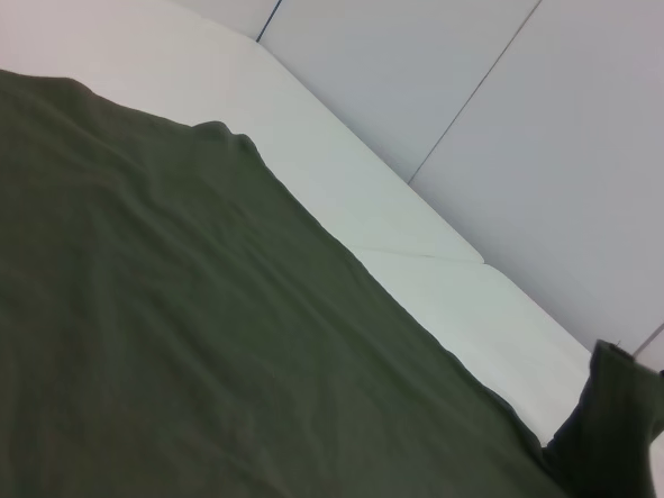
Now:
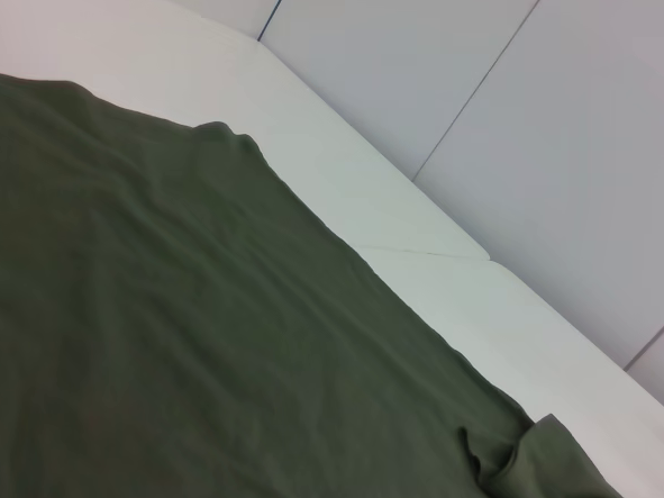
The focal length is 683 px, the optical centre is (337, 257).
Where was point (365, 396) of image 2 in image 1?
[359, 394]
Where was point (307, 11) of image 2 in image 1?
[306, 13]
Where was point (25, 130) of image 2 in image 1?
[25, 126]
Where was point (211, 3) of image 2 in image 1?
[211, 4]
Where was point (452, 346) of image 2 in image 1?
[445, 348]
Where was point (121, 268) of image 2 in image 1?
[119, 264]
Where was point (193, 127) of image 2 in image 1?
[192, 126]
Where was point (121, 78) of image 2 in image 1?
[121, 76]
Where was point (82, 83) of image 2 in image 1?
[81, 80]
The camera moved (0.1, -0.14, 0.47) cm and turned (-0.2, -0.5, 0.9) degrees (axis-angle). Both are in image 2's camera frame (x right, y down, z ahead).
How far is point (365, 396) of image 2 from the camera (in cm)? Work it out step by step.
In image 1: (359, 394)
Lens distortion: small
Without the rotation = (359, 394) rotated by (0.2, 0.5, -0.9) degrees = (367, 391)
Parallax in y = 391 - 396 = -5 px, too small to triangulate
Depth by eye ~ 41.5 cm
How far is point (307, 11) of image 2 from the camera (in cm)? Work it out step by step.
In image 1: (306, 13)
Lens distortion: small
Without the rotation = (306, 13) rotated by (0.2, 0.5, -0.9) degrees = (308, 11)
Parallax in x = 308 - 307 = 1 px, too small to triangulate
Depth by eye ~ 112.8 cm
